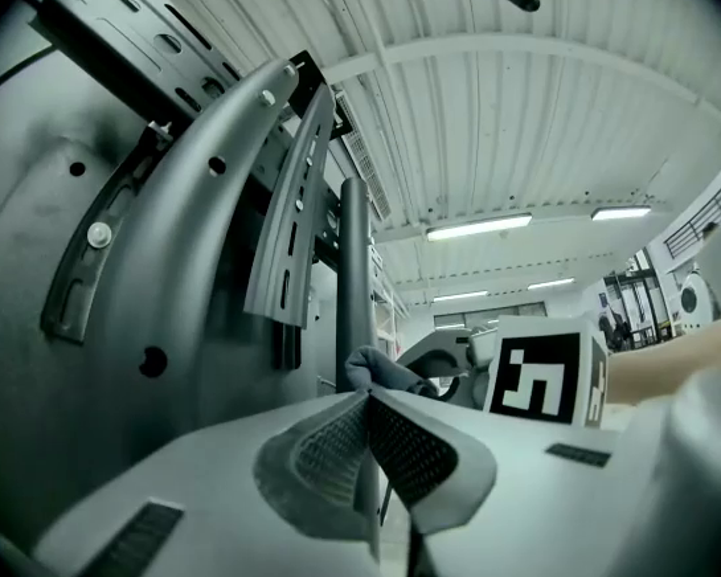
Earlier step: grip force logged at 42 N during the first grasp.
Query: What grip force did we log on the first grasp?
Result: The logged grip force on the first grasp was 42 N.
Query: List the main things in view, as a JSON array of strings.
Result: ["gripper fingers", "grey cloth", "dark vertical pole", "slotted metal brackets", "black-and-white fiducial marker", "ceiling lights", "corrugated ceiling", "person's arm"]
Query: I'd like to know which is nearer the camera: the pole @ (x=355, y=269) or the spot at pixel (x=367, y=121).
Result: pole @ (x=355, y=269)
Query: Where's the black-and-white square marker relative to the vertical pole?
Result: The marker is to the right of the vertical pole.
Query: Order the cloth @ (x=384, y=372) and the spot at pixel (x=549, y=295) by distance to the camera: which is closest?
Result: cloth @ (x=384, y=372)
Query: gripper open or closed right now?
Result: Closed at the tips
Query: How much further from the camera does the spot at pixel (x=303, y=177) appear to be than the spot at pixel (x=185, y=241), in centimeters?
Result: 17.5
